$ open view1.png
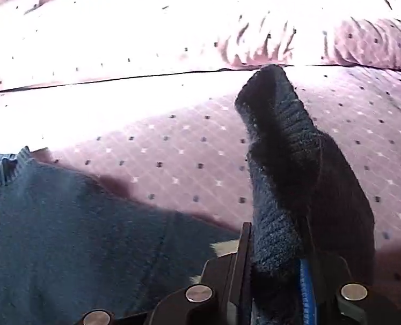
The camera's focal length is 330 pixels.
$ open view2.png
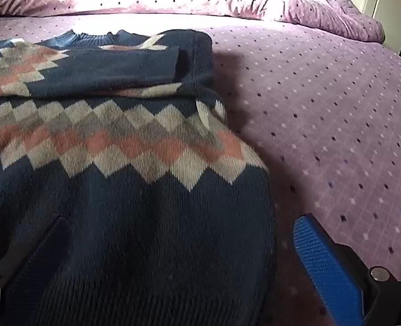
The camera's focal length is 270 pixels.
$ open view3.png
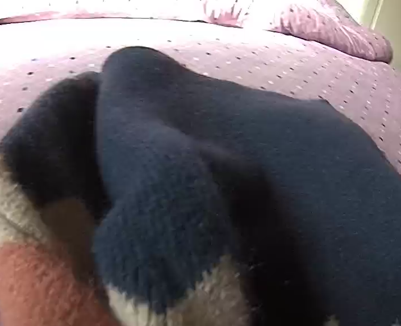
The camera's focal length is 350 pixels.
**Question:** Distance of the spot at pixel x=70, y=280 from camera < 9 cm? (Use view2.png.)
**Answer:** No.

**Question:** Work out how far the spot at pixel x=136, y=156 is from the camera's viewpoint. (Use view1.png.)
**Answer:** Looks like 43.9 cm.

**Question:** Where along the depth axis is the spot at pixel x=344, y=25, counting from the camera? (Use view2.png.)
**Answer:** It's about 79.7 cm away.

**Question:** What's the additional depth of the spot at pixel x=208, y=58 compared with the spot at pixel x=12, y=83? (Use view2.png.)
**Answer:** Something like 10.6 cm.

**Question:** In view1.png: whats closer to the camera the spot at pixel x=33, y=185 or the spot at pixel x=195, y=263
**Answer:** That's the spot at pixel x=195, y=263.

